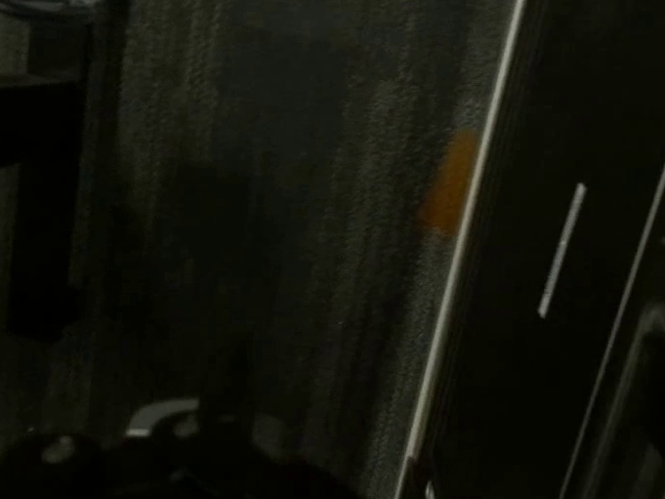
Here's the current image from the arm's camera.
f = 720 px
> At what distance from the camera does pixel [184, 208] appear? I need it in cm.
99.2
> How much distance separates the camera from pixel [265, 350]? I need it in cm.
105.3
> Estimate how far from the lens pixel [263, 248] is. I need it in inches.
39.7
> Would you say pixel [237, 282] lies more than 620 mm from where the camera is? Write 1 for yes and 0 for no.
1
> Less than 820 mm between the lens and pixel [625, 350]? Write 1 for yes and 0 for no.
1
